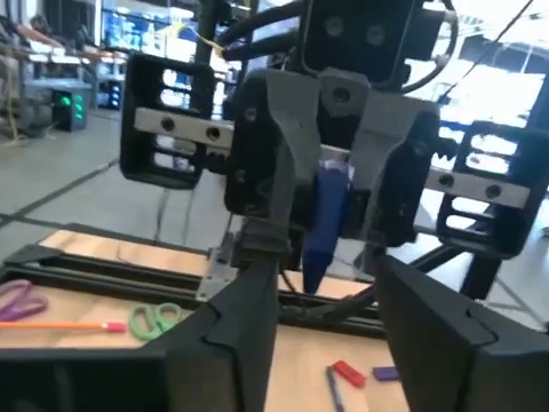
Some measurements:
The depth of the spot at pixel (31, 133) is 395.5 centimeters.
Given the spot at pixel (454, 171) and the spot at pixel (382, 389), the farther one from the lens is the spot at pixel (382, 389).
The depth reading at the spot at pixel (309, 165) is 10.8 centimeters.
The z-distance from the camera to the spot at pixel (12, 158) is 332.2 centimeters.
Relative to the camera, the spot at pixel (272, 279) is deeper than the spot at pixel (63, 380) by 5.2 centimeters.
